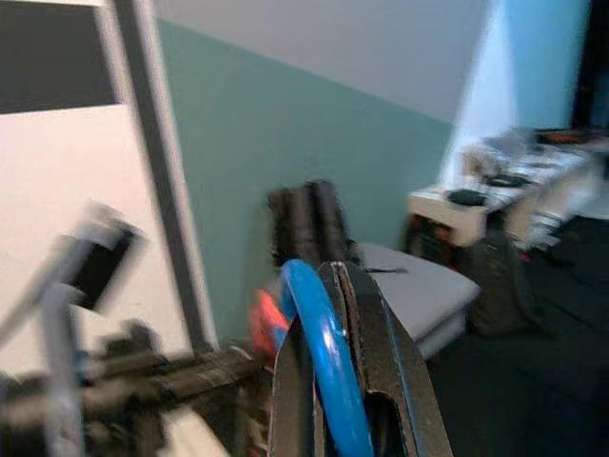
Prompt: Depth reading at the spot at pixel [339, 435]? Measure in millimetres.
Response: 67 millimeters

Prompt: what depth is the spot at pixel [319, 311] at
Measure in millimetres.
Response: 77 millimeters

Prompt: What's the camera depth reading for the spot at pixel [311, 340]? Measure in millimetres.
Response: 74 millimeters

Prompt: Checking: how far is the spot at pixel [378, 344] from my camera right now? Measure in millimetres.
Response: 79 millimeters

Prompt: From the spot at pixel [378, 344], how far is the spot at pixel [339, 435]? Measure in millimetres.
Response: 19 millimeters

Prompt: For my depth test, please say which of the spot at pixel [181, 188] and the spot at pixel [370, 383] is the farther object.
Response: The spot at pixel [181, 188]

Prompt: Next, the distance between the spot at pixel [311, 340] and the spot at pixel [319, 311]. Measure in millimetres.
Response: 6 millimeters

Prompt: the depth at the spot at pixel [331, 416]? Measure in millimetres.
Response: 69 millimeters

